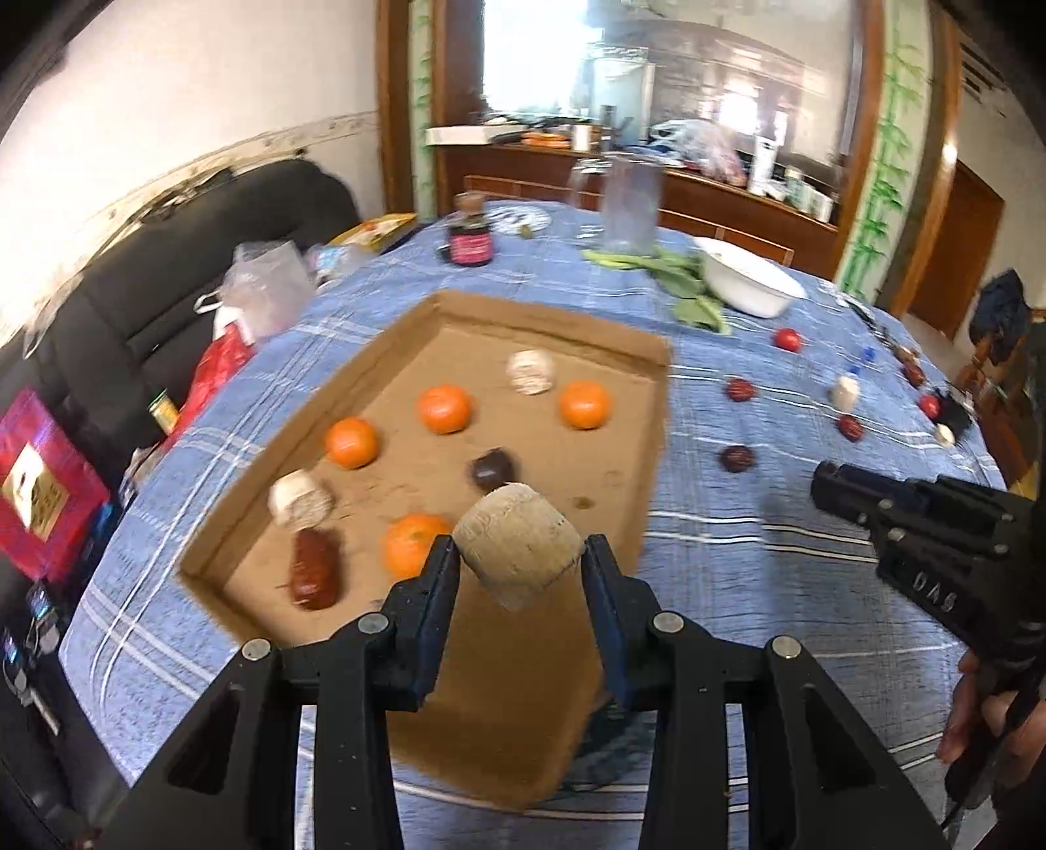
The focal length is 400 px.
Width of the oranges please.
(1) 0.017 m (2) 0.008 m (3) 0.072 m (4) 0.035 m
Answer: 4
What distance separates the oranges near column 445, row 409 from the pale chunk near column 517, row 550?
(1) 0.155 m (2) 0.307 m (3) 0.609 m (4) 0.078 m
Answer: 1
Of the oranges and the pale chunk, which is a longer way from the camera?
(1) the pale chunk (2) the oranges
Answer: 2
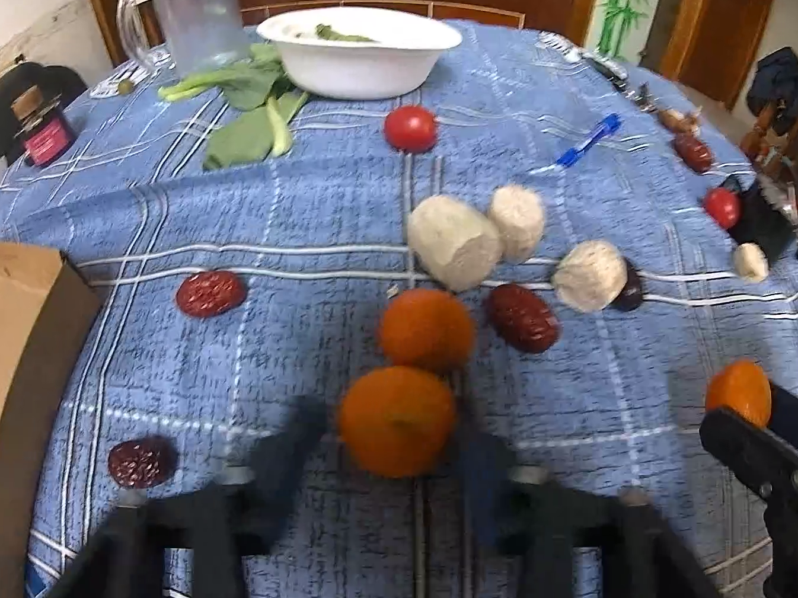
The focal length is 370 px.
Width of the orange please.
(1) 0.034 m (2) 0.051 m (3) 0.118 m (4) 0.078 m
Answer: 1
What distance separates the table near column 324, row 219 from the orange near column 396, row 419?
(1) 0.111 m (2) 0.236 m (3) 0.052 m
Answer: 1
Of the table and the orange, which is a longer way from the camera?
(1) the orange (2) the table
Answer: 2
